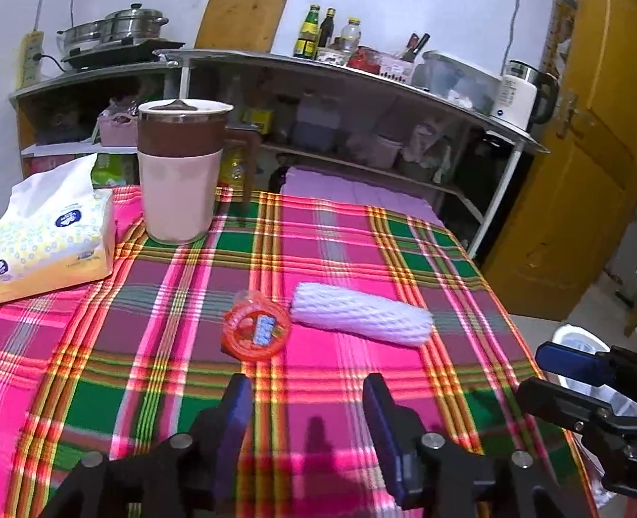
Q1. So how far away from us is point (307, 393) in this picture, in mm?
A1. Somewhere near 191 millimetres.

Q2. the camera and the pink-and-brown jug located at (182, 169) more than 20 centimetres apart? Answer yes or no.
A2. yes

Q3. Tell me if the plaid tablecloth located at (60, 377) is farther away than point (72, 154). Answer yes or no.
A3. no

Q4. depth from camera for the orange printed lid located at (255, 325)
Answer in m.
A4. Looks like 0.195 metres.

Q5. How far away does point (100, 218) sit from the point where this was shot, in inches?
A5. Point (100, 218) sits about 8.5 inches away.

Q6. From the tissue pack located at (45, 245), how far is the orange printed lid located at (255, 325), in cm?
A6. Close to 18.7 centimetres.

